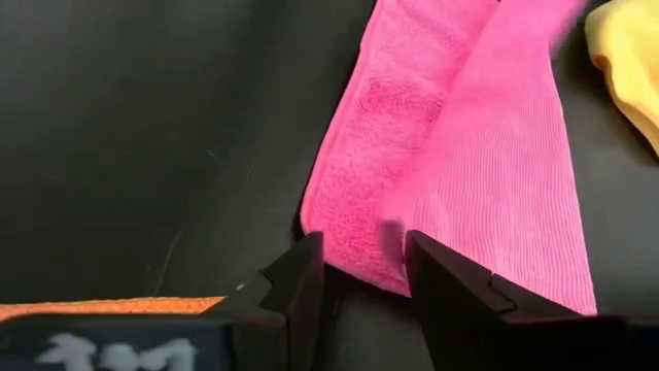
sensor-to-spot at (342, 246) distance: 5.3 in
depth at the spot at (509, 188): 6.6 in
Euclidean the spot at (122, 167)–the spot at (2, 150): 1.3 in
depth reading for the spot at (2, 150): 4.3 in
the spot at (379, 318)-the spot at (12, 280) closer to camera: the spot at (12, 280)
